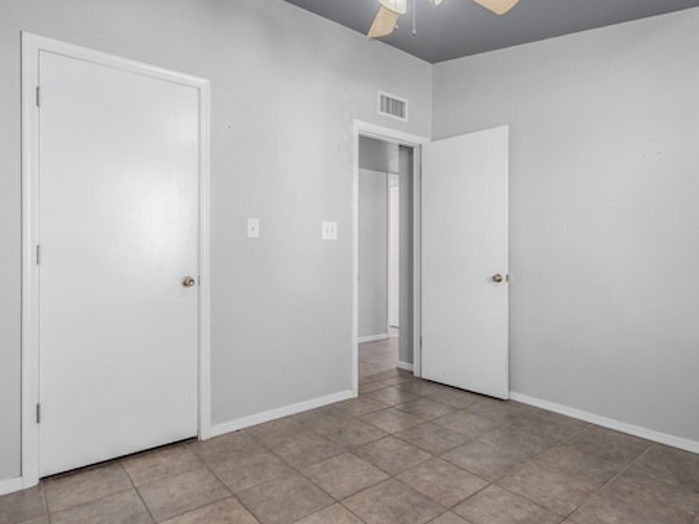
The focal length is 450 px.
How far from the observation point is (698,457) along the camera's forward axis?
8.96 feet

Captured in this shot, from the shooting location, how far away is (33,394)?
2.14m

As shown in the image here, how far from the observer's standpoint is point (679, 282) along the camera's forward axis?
9.40 ft

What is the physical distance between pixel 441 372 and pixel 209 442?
203cm

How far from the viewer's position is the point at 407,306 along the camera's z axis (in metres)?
4.36

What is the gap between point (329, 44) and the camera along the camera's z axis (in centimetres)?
324

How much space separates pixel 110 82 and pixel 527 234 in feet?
9.81

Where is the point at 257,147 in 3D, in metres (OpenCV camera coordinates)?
(-0.61, -0.75, 2.90)

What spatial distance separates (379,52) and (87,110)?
2.26 metres

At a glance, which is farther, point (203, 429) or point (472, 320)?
point (472, 320)

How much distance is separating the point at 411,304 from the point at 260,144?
2203 mm

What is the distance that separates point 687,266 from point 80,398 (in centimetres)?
359

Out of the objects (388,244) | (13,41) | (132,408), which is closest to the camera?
(13,41)

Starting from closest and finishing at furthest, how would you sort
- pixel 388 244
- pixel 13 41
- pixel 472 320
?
pixel 13 41
pixel 472 320
pixel 388 244

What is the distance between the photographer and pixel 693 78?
2789 mm

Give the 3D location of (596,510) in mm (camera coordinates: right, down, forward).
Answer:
(1128, 1133, 2106)

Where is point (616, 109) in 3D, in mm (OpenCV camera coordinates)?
(1807, -1041, 3068)

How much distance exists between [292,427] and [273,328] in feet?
2.14

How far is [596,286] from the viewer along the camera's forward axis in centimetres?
319

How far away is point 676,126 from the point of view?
285 centimetres

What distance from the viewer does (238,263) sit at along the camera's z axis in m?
2.83

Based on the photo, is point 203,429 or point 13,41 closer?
point 13,41

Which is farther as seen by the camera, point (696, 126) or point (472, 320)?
point (472, 320)
